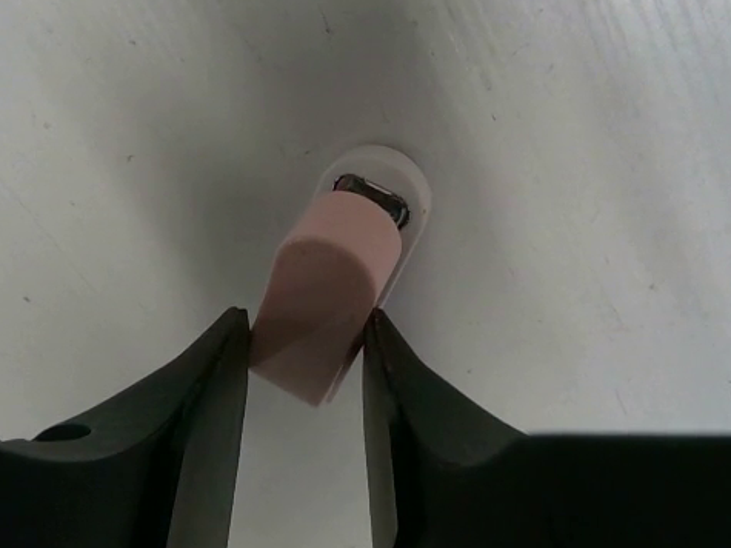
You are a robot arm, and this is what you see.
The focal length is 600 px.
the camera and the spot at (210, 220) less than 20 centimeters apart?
yes
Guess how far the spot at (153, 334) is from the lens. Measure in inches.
7.4 inches
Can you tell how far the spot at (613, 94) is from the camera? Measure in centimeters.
12.9 centimeters
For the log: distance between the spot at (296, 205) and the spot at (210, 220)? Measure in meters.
0.025 meters
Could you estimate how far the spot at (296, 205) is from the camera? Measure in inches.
6.1 inches
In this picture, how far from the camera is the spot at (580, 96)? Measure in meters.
0.130 meters
